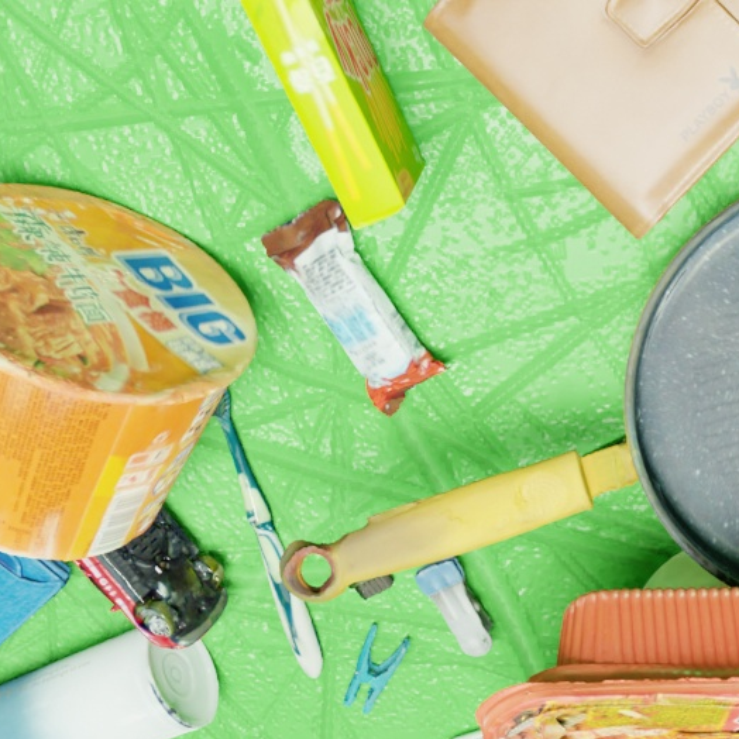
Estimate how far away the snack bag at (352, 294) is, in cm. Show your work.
Edge pixels: (280, 226), (398, 408)
Actual span ≈ 10.2 cm
Apparent span = √((398 − 280)² + (408 − 226)²) = 217 px
Focal length ≈ 1290 px
Depth = focal length × actual span / apparent span = 1290 × 10.2 / 217 = 60.6 cm
